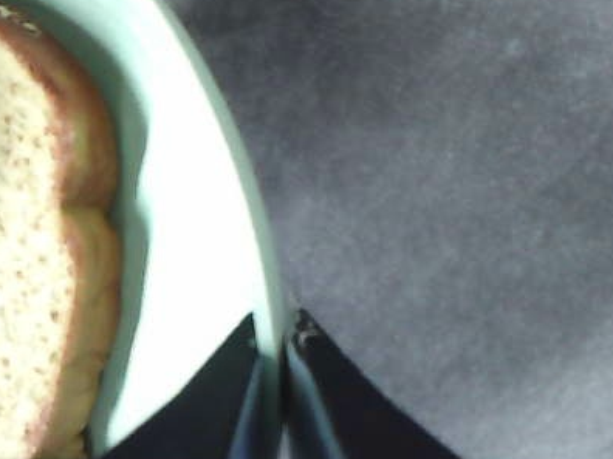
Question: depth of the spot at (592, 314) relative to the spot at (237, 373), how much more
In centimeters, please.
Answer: 12.5

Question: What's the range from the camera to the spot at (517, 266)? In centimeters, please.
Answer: 23.9

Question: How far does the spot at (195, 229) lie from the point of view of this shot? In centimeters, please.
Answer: 14.6

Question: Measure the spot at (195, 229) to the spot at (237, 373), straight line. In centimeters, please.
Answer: 4.9

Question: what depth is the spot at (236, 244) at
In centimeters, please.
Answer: 13.6

